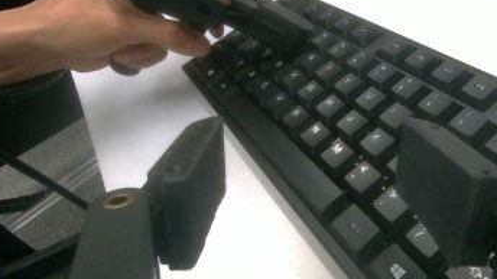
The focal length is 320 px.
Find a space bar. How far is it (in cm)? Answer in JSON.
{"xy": [311, 185], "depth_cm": 16.0}
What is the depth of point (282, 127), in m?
0.20
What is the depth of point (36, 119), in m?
1.18
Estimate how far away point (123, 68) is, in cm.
25.0
